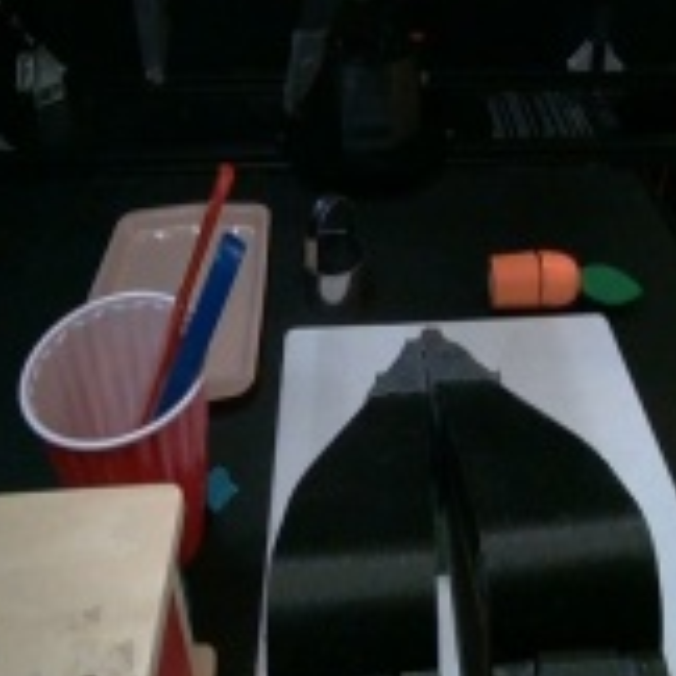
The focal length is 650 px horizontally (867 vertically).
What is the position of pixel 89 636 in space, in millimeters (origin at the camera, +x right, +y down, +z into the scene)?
(-87, 79, 244)

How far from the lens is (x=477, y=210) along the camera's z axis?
644 mm

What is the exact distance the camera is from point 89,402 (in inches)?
15.52

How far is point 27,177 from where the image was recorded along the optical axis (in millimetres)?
750

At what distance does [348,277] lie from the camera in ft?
1.829

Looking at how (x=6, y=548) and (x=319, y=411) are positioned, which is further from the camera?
(x=319, y=411)

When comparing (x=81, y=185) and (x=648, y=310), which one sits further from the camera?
(x=81, y=185)

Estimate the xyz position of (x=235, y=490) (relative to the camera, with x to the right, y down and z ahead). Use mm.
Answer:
(-66, 75, 442)

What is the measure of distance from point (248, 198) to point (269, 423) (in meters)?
0.253

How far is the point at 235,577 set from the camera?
402mm

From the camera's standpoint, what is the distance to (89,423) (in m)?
0.395

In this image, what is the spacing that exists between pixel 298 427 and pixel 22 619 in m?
0.241

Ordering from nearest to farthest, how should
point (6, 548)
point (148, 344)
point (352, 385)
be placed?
point (6, 548) → point (148, 344) → point (352, 385)

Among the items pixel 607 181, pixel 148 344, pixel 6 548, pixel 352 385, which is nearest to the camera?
pixel 6 548

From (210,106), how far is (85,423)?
523 mm

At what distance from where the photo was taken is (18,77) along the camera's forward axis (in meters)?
0.874

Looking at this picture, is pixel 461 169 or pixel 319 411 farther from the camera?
pixel 461 169

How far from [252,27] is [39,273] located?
1.358 feet

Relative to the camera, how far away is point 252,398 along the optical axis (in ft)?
1.622

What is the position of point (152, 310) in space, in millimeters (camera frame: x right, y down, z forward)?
(-110, -13, 398)

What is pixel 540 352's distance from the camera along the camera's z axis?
505 mm

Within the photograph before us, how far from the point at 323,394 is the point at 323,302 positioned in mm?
90

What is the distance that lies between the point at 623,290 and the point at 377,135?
29.6 cm
